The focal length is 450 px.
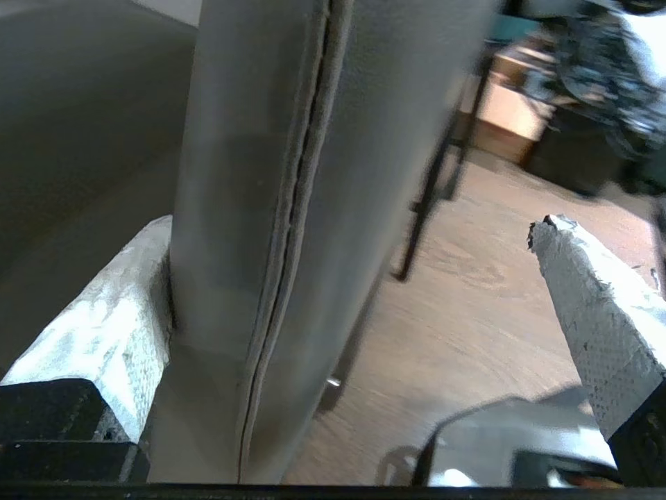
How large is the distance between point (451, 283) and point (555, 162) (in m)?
0.620

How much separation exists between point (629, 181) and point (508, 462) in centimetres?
134.1

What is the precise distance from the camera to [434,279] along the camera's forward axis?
1.144 metres

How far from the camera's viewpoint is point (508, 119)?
1438 mm

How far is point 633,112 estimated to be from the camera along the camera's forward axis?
129.6 centimetres

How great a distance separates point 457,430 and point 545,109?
1153 mm

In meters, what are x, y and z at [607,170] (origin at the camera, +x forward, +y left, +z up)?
(1.393, -0.837, 0.243)

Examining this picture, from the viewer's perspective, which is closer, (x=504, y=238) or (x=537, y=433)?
(x=537, y=433)

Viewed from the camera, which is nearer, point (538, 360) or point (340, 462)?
point (340, 462)

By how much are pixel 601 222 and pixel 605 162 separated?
7.26 inches

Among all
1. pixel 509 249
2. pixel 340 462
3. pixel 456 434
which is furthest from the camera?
pixel 509 249

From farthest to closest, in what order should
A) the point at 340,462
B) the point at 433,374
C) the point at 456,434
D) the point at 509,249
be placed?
the point at 509,249 → the point at 433,374 → the point at 340,462 → the point at 456,434

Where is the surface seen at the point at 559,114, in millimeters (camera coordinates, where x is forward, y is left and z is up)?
(1366, -677, 404)

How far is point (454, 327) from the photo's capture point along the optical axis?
103.8 centimetres

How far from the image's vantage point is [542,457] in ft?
1.886

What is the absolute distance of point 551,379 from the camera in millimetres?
980

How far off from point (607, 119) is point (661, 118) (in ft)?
0.509

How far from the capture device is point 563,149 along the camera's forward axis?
4.613 feet

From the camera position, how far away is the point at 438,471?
21.60 inches

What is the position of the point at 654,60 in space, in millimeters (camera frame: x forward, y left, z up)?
(1345, -945, 559)

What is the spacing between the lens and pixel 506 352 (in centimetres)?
101.7

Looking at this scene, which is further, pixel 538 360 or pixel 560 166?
pixel 560 166

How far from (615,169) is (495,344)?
0.763m
